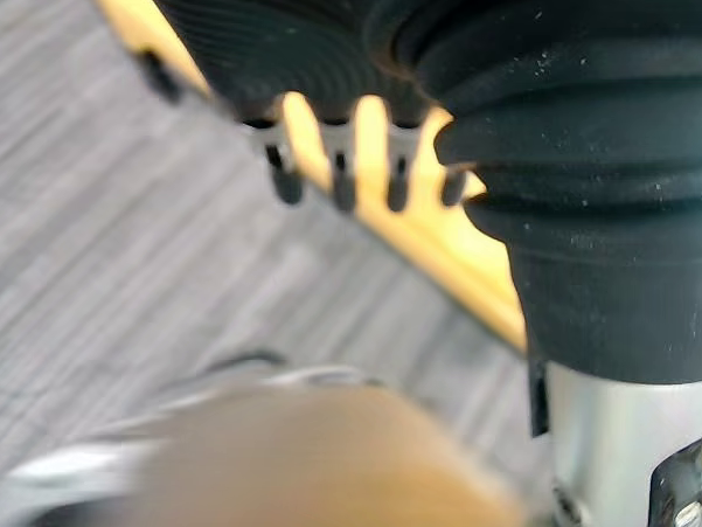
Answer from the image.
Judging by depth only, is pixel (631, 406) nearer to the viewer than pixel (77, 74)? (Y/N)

Y.

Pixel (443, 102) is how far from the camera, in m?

0.071

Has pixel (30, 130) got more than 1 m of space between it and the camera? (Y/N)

N.

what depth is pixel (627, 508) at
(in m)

0.067

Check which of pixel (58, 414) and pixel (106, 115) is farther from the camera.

pixel (106, 115)

